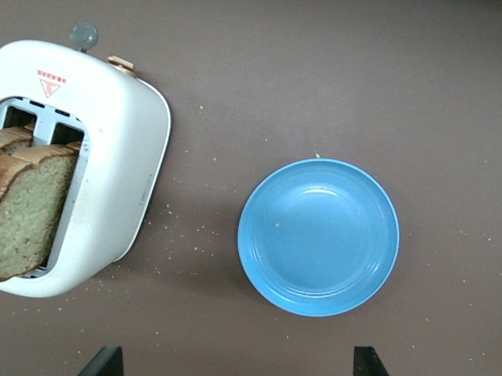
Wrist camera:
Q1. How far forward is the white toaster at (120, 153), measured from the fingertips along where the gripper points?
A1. 0.183m.

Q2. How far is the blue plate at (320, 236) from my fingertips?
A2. 0.343m.

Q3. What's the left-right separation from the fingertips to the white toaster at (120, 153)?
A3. Left 0.115m.

